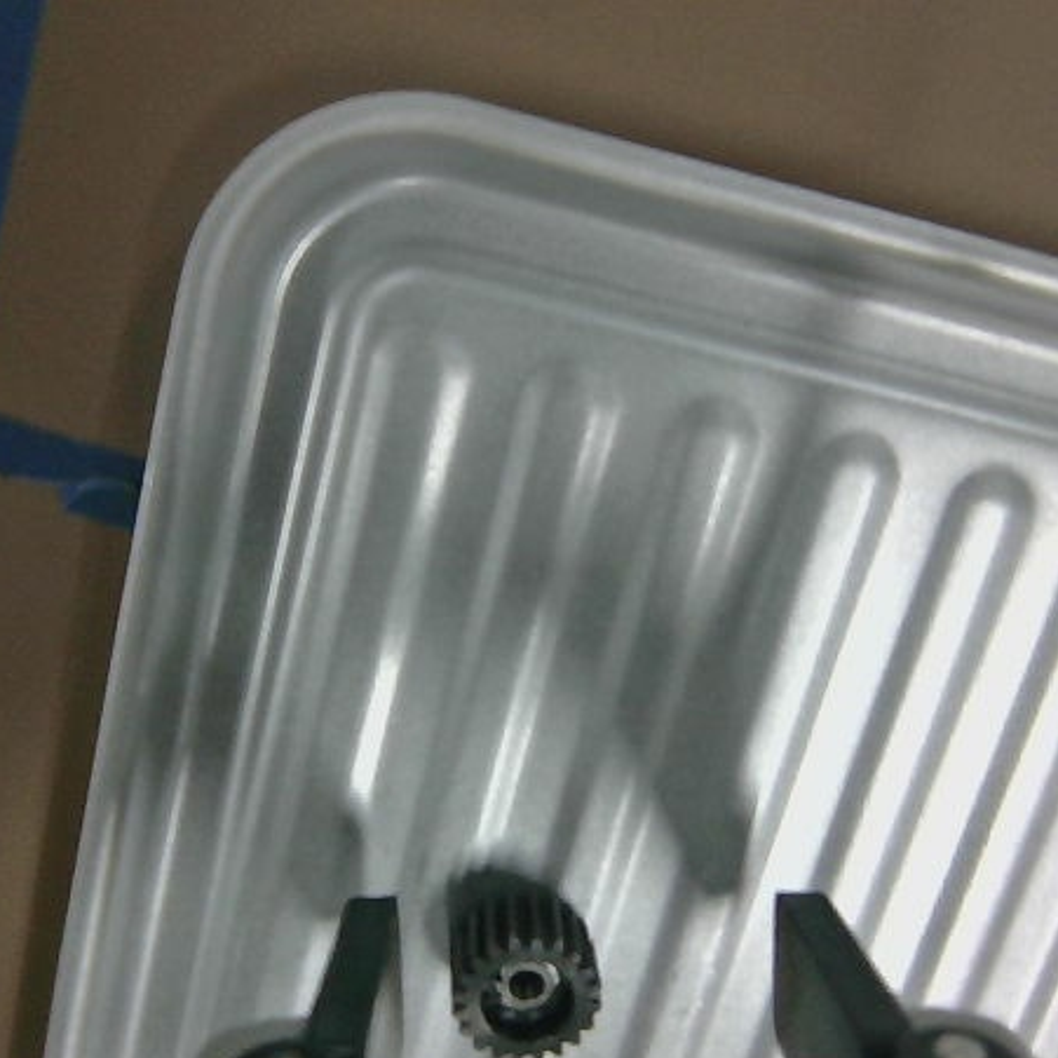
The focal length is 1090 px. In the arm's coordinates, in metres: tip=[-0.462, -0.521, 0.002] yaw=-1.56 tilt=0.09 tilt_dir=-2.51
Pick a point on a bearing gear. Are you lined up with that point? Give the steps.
Bearing gear: at (505, 986)
Spot straight below the gripper: (584, 953)
Gap right in the image: about -0.011 m
Gap up in the image: about -0.002 m
Image right, in the arm's axes = (cos(yaw), sin(yaw)) = (cos(-1.56), sin(-1.56)) = (0.011, -1.000)
Image up, in the arm's axes = (-sin(yaw), cos(yaw)) = (1.000, 0.011)
Move = gap right * image right + gap up * image up = -0.011 * (0.011, -1.000) + (-0.002) * (1.000, 0.011) = (-0.002, 0.011) m
New position = tip + move = (-0.462, -0.521) + (-0.002, 0.011) = (-0.464, -0.510) m
Distance to move = sqrt((-0.002)^2 + 0.011^2) = 0.011 m
Lined up (within 0.02 m)? 0.011 < 0.02, so yes
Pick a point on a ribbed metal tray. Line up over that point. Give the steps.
Ribbed metal tray: at (925, 608)
Spot straight below the gripper: (584, 953)
Gap right in the image: about 0.050 m
Gap up in the image: about 0.050 m
Image right, in the arm's axes = (cos(yaw), sin(yaw)) = (cos(-1.56), sin(-1.56)) = (0.011, -1.000)
Image up, in the arm's axes = (-sin(yaw), cos(yaw)) = (1.000, 0.011)
Move = gap right * image right + gap up * image up = 0.050 * (0.011, -1.000) + 0.050 * (1.000, 0.011) = (0.051, -0.049) m
New position = tip + move = (-0.462, -0.521) + (0.051, -0.049) = (-0.411, -0.570) m
Distance to move = sqrt(0.051^2 + (-0.049)^2) = 0.071 m
Lined up already (within 0.02 m)? 0.071 >= 0.02, so no
